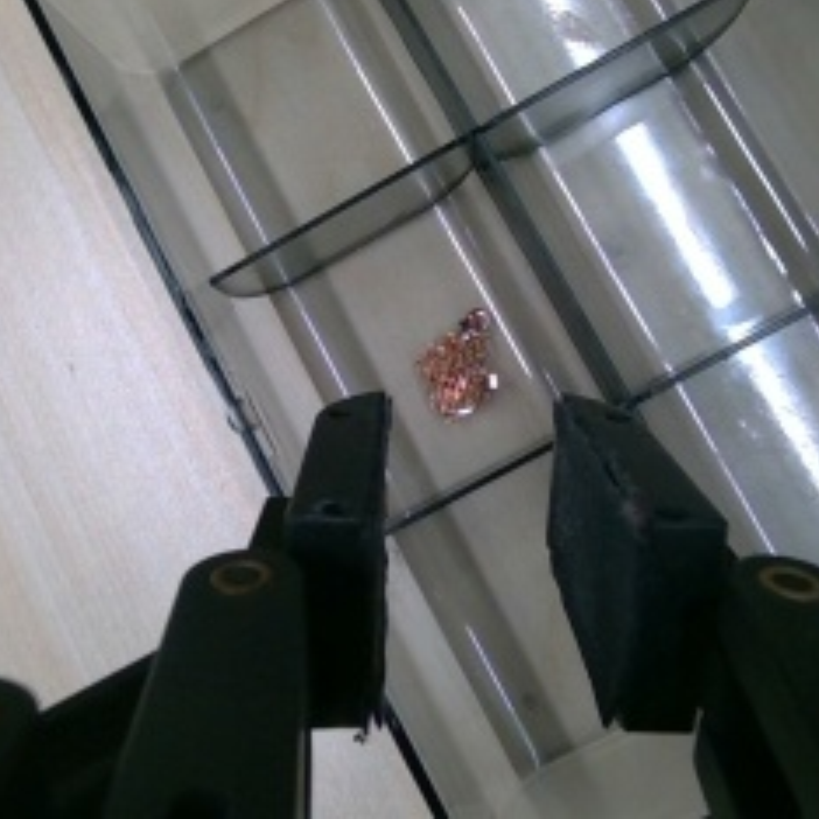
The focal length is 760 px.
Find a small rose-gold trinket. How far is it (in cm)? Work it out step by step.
Position in the image: (460, 362)
Edges: (432, 399), (489, 342)
Apparent size = √((489 - 432)² + (399 - 342)²) = 81 px
Real size ≈ 1.8 cm
Distance = focal length × real size / apparent size = 760 × 1.8 / 81 = 16.9 cm
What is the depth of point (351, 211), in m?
0.159
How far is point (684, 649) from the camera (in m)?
0.071
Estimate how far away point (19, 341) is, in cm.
18.3
